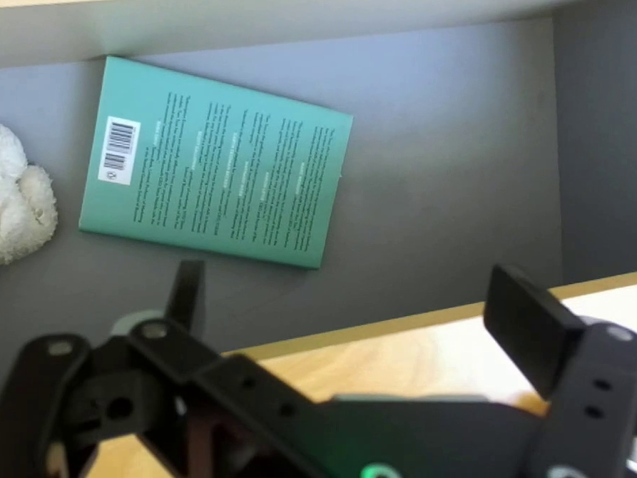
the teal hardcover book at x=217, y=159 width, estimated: 0.157 m
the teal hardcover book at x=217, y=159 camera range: 0.492 m
